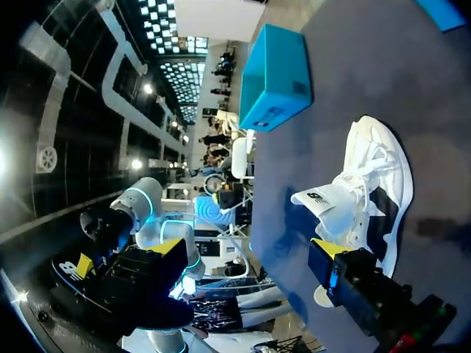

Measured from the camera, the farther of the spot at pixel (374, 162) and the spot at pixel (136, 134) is the spot at pixel (136, 134).
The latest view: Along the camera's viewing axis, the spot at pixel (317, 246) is 0.1 metres out.
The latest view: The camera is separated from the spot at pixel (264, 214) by 0.8 metres.
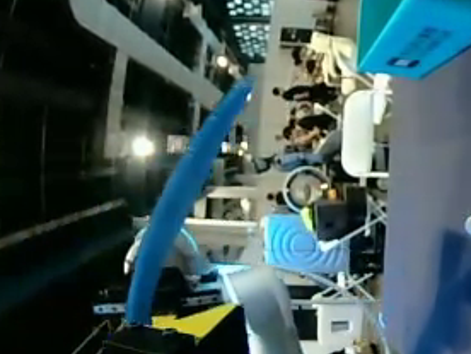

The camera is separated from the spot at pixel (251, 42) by 8.1 metres.
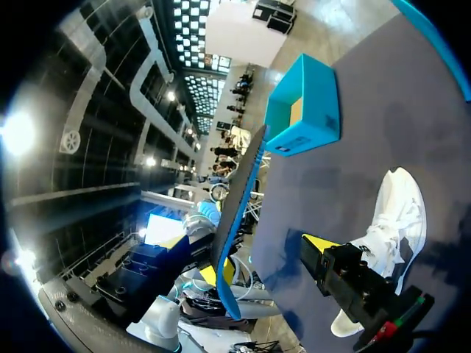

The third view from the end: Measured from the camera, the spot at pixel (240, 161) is 1.7 metres away.
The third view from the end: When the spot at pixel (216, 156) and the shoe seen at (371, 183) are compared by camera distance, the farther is the spot at pixel (216, 156).
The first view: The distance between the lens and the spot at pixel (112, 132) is 4.9 metres.
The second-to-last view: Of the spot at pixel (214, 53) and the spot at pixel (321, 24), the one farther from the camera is the spot at pixel (214, 53).
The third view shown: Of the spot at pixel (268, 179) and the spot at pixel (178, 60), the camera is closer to the spot at pixel (268, 179).
